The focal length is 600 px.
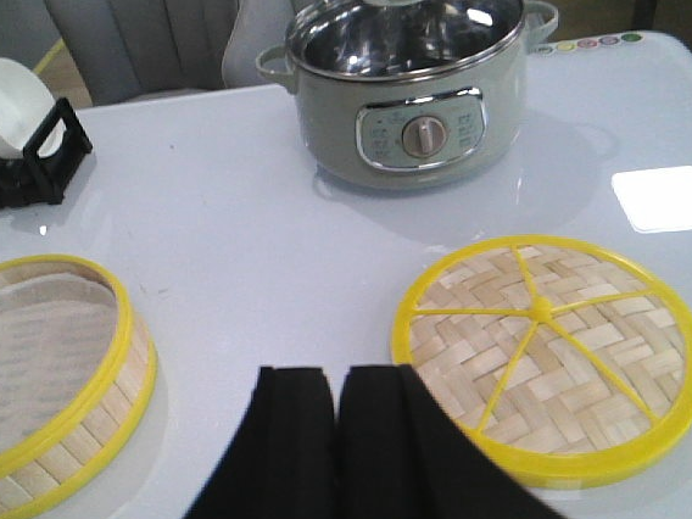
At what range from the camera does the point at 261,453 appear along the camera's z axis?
0.285 feet

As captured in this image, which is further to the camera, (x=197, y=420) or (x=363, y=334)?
(x=363, y=334)

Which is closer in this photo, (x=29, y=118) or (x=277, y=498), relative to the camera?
(x=277, y=498)

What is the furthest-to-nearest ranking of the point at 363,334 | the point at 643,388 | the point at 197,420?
1. the point at 363,334
2. the point at 197,420
3. the point at 643,388

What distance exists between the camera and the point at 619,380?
0.409 metres

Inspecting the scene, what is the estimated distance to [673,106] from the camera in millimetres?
673

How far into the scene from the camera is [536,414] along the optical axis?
1.320 ft

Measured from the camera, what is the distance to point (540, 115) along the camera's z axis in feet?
2.289

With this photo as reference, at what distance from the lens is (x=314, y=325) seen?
0.518 meters

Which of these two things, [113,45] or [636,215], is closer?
[636,215]

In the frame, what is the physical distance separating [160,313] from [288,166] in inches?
9.38

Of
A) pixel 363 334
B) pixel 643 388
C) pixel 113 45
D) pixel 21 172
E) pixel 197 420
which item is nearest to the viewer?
pixel 643 388

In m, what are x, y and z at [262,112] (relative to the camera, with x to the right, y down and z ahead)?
(-0.111, -0.195, 0.793)

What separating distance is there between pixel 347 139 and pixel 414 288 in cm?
16.7

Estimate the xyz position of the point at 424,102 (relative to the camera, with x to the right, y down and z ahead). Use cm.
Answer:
(6.9, -13.8, 53.1)

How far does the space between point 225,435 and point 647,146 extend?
0.503 metres

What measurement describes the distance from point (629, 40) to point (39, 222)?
0.763m

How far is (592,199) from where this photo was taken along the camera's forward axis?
0.585 metres

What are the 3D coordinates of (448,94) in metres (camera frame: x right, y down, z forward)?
(0.091, -0.146, 0.533)

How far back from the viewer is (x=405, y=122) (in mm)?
541

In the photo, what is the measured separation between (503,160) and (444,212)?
0.340 ft

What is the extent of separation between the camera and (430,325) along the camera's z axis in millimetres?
469

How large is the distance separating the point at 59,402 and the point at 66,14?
46.67 inches
